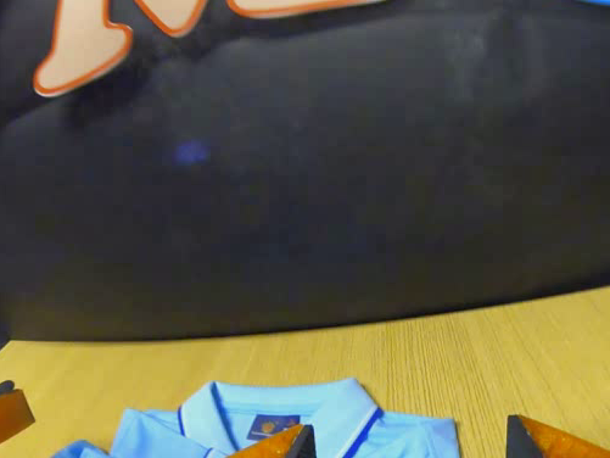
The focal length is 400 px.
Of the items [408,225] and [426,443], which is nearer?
[426,443]

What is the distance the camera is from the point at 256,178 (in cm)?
31.6

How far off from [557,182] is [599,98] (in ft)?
0.333

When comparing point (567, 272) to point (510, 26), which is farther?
point (567, 272)

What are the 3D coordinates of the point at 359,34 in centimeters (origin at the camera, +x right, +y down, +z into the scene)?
(3.2, -17.1, 26.5)

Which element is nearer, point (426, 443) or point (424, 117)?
point (426, 443)

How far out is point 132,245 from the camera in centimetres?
35.5

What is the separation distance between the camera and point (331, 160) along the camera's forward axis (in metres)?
0.305

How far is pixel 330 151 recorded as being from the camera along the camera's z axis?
30.2 cm

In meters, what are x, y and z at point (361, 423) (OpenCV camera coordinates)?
(0.032, 0.152, 0.238)

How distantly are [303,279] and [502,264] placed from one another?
0.611 feet

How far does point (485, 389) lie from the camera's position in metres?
0.239

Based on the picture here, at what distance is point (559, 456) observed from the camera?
79 mm

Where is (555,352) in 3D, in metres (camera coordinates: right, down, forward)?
(0.195, 0.112, 0.247)

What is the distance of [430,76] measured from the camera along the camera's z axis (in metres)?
0.270

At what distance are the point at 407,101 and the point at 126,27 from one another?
0.846 ft

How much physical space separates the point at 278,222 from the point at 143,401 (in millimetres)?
234

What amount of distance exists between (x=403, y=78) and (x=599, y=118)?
0.602 feet

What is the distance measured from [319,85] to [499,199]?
0.606ft

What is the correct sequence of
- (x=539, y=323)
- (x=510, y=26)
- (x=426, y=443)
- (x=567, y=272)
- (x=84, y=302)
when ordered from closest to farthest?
(x=426, y=443), (x=510, y=26), (x=539, y=323), (x=567, y=272), (x=84, y=302)

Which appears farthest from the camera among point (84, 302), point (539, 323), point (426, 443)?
point (84, 302)

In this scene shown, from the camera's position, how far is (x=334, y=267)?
0.343 metres

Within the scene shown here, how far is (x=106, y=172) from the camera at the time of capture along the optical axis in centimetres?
32.6
